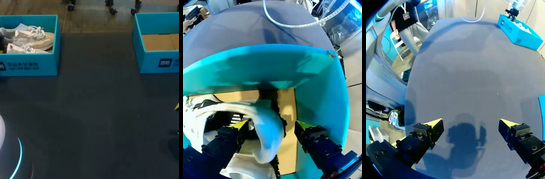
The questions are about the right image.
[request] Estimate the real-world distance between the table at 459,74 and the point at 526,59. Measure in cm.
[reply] Somewhere around 44.3 cm.
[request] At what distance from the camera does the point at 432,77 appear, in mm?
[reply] I'd say 331 mm.
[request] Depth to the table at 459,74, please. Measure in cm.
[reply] 31.8 cm from the camera.
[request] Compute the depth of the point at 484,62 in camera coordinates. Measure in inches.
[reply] It's roughly 12.9 in from the lens.
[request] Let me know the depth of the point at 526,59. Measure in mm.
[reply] Its depth is about 313 mm.
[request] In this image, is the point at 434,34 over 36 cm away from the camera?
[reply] yes
